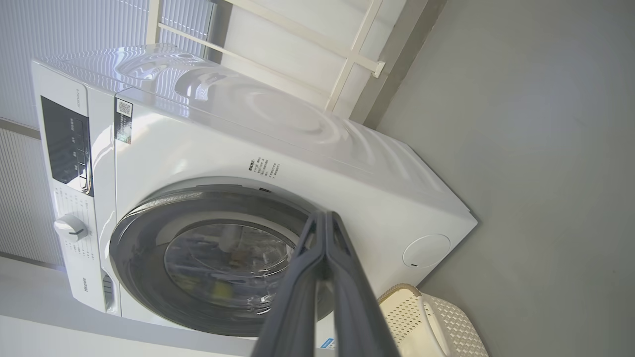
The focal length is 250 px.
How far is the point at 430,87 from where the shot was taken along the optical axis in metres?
0.828

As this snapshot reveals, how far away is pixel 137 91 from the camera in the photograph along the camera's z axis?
0.327m

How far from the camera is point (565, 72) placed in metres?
0.416

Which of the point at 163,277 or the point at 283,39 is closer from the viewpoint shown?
the point at 163,277

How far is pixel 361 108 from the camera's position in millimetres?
1140

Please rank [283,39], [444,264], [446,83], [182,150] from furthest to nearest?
1. [283,39]
2. [446,83]
3. [444,264]
4. [182,150]

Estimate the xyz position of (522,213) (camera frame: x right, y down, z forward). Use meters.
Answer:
(0.364, 0.064, 0.421)

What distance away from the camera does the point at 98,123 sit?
0.320 m

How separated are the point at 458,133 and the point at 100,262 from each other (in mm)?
865

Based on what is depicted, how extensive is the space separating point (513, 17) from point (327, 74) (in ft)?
2.232

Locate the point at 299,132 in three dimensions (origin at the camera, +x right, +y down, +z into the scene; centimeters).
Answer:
(-3.2, -8.3, 44.0)

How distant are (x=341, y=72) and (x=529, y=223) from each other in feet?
2.895

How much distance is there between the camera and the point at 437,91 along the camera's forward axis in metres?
0.781

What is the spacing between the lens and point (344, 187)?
407mm

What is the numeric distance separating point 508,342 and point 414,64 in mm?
956

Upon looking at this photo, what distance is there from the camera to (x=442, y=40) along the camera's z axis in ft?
2.780

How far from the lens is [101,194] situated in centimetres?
38.1

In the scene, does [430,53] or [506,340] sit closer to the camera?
[506,340]

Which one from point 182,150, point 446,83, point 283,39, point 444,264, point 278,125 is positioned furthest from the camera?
point 283,39

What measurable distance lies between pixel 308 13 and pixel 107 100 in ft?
2.948

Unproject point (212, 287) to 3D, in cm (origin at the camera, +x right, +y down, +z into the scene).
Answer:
(-24.3, 25.5, 55.8)

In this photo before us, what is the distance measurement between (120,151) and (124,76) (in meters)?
0.112

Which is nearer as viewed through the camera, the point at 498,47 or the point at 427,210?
the point at 427,210
